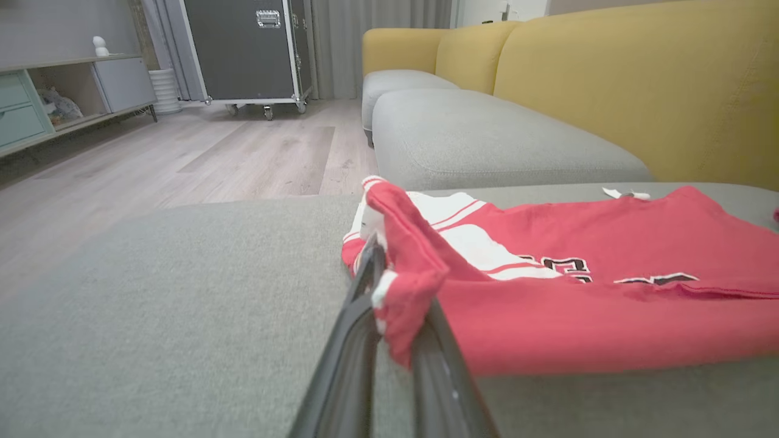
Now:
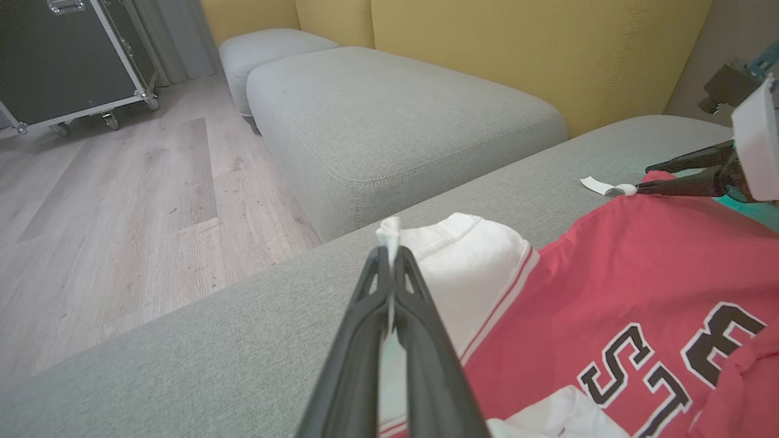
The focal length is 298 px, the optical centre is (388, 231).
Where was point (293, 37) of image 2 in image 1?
[425, 77]
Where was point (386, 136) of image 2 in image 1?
[468, 145]
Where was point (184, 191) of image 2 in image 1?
[301, 172]
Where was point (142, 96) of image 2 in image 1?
[296, 100]
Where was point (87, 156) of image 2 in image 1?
[244, 132]
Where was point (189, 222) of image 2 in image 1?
[296, 192]
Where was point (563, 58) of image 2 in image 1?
[662, 119]
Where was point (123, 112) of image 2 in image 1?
[279, 109]
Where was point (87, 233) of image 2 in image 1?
[225, 180]
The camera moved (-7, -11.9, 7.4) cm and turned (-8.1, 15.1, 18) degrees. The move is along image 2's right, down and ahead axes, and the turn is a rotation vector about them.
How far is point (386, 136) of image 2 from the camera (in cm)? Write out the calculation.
In image 1: (468, 145)
Lens distortion: small
Without the rotation = (468, 145) rotated by (8.1, -15.1, -18) degrees = (353, 91)
Shift in y = 91 − 136 = -45 px
Pixels from centre = 91 − 231 = -140 px
Depth = (focal length × move down − pixels from centre × move ahead) ÷ shift = (298 × (-11.9) − (-140) × 7.4) ÷ (-45) = (-3546.2 − (-1036)) ÷ (-45) = -2510.2 ÷ (-45) = 55.8 cm
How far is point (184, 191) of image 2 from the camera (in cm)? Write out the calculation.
In image 1: (301, 172)
Lens distortion: small
Without the rotation = (301, 172) rotated by (8.1, -15.1, -18) degrees = (178, 165)
Shift in y = 165 − 191 = -26 px
Pixels from centre = 165 − 231 = -66 px
Depth = (focal length × move down − pixels from centre × move ahead) ÷ shift = (298 × (-11.9) − (-66) × 7.4) ÷ (-26) = (-3546.2 − (-488.4)) ÷ (-26) = -3057.8 ÷ (-26) = 117.6 cm
